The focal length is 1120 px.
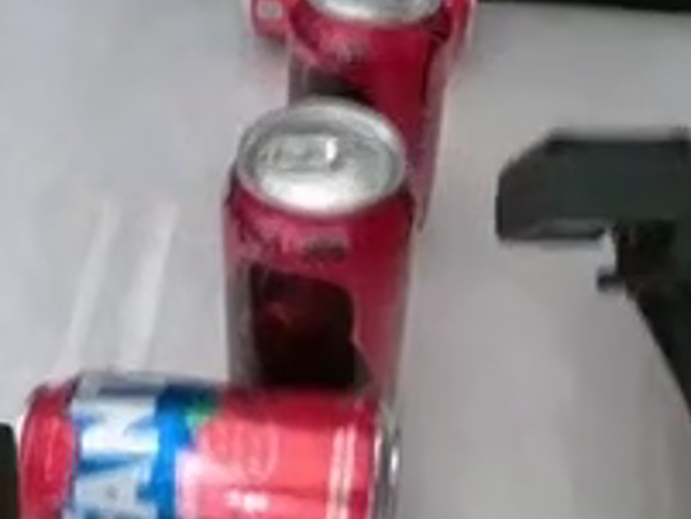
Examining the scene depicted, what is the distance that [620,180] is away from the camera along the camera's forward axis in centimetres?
23.6

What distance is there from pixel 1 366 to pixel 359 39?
19.3cm

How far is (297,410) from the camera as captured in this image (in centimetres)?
35.7

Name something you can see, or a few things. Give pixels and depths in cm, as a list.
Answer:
- red Fanta can [207, 482]: 34.2 cm

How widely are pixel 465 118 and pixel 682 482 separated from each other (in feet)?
0.750

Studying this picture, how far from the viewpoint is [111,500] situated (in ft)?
1.120

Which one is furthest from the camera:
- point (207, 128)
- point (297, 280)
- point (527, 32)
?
point (527, 32)

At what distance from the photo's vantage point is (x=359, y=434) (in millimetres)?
350

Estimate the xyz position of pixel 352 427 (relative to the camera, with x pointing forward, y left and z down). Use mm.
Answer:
(351, -2, 53)

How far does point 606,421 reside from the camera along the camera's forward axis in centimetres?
44.2

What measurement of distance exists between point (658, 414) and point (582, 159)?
23.3cm

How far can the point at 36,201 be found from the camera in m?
0.515

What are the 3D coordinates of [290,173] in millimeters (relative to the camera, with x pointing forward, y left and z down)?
(351, 18, -27)

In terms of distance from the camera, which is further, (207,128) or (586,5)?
(586,5)

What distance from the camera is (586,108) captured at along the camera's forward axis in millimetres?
585

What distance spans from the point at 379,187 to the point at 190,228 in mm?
179

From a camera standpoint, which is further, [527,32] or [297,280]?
[527,32]

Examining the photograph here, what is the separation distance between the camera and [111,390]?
35.9 centimetres
